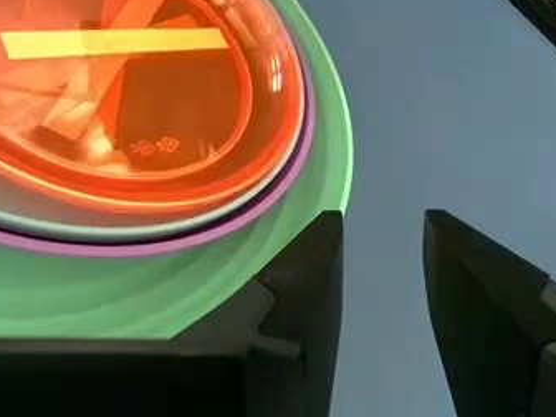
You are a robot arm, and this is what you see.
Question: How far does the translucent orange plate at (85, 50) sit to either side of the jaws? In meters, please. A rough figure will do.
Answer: Close to 0.11 m to the left.

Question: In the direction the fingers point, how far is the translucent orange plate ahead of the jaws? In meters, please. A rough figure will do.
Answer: 0.11 m or so.

